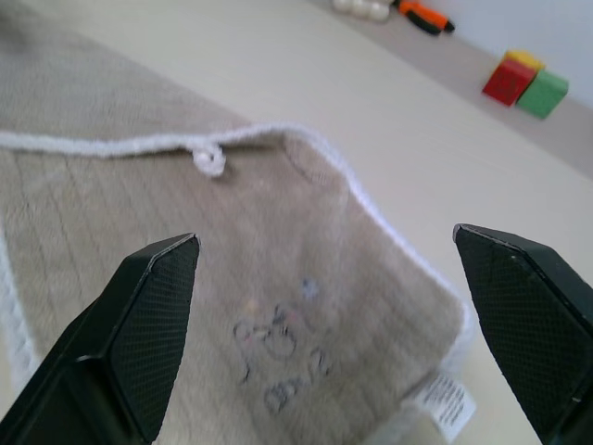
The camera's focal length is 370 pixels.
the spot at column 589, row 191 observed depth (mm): 358
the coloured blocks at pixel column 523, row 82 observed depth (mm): 424
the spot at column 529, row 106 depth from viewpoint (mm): 442
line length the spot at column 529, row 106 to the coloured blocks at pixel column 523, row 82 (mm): 34
